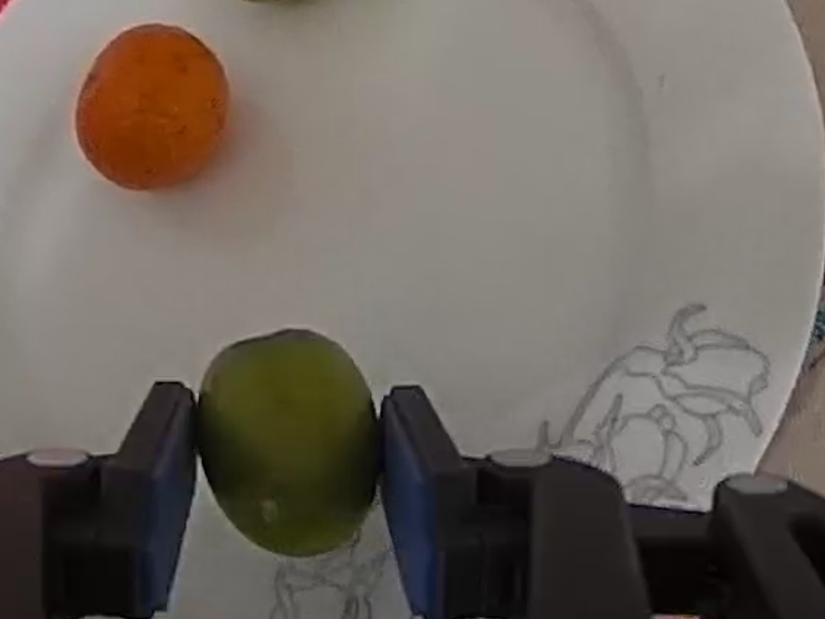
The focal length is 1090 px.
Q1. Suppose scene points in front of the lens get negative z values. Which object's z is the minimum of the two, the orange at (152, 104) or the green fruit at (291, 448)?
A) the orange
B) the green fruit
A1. A)

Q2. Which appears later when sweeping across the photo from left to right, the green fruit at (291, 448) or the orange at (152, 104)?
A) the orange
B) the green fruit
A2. B)

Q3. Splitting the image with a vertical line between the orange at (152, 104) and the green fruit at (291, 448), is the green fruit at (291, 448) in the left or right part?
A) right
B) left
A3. A)

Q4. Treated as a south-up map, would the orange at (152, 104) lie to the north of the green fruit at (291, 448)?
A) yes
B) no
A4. B)

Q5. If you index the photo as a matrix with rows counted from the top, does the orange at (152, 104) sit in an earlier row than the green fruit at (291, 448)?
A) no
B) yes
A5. B)

